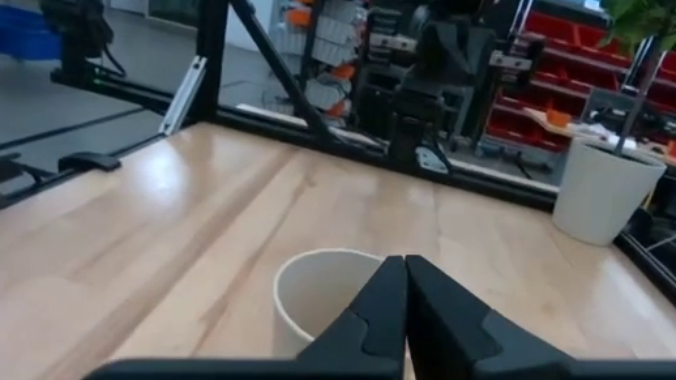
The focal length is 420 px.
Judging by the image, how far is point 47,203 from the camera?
1.347ft

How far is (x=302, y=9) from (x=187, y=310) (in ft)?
8.328

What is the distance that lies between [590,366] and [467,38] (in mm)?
411

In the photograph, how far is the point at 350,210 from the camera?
53.7 centimetres

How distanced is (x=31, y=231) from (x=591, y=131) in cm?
253.6

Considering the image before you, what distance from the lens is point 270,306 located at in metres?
0.339

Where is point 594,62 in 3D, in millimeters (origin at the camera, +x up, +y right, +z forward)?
(1068, 2141, 3400)

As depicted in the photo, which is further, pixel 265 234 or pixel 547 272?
pixel 547 272

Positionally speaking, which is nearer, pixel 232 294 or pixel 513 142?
pixel 232 294

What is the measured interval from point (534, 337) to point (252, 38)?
0.707 meters

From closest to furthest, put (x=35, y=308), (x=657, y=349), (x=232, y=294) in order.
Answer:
(x=35, y=308) < (x=232, y=294) < (x=657, y=349)

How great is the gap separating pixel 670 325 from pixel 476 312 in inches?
20.28

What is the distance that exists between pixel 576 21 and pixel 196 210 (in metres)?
3.989

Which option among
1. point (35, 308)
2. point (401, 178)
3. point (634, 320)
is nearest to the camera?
point (35, 308)

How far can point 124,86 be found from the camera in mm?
779

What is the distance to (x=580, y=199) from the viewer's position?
59.7 centimetres

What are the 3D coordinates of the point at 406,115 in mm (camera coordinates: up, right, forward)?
(125, 116, 706)

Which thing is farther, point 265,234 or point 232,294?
point 265,234

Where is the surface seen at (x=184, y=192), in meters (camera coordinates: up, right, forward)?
(-0.003, -0.174, 0.489)

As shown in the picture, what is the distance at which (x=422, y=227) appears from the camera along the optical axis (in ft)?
1.762

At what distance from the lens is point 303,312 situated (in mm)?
223

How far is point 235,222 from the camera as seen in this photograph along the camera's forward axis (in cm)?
45.0

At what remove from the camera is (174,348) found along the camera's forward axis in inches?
11.07
